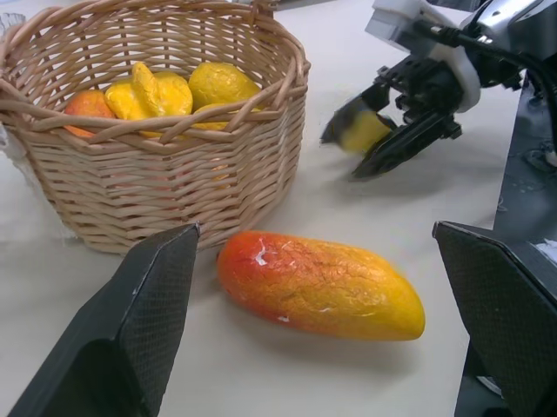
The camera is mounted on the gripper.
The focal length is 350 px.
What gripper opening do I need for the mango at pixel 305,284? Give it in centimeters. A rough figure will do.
About 5 centimeters across.
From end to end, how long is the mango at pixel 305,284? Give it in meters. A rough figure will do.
Around 0.11 meters, longest side.
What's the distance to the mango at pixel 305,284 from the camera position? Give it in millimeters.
174 millimeters.
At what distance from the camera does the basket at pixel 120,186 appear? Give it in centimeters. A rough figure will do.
It's roughly 18 centimeters from the lens.
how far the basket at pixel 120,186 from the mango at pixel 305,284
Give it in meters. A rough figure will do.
It comes to 0.11 meters.
